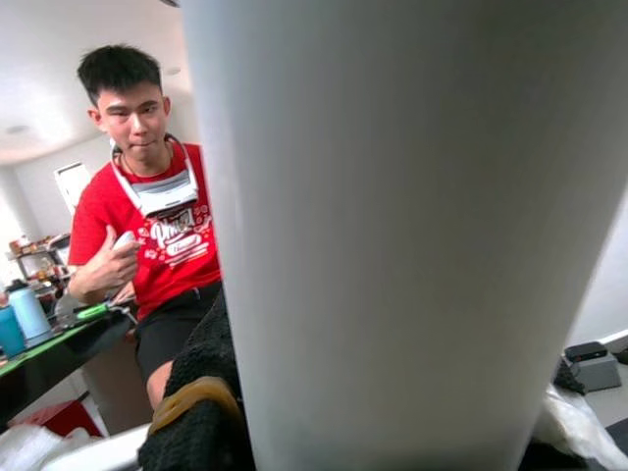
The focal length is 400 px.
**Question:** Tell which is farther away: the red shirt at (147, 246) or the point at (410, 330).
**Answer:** That's the red shirt at (147, 246).

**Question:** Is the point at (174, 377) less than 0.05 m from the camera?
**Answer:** No

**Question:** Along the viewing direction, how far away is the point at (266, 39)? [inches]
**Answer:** Roughly 1.8 in from the viewpoint.

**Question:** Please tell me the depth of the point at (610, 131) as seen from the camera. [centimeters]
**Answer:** Roughly 4.8 cm.

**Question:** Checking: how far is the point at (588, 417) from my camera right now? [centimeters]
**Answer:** Estimated at 6.9 cm.

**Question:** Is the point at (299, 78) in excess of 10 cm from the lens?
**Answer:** No

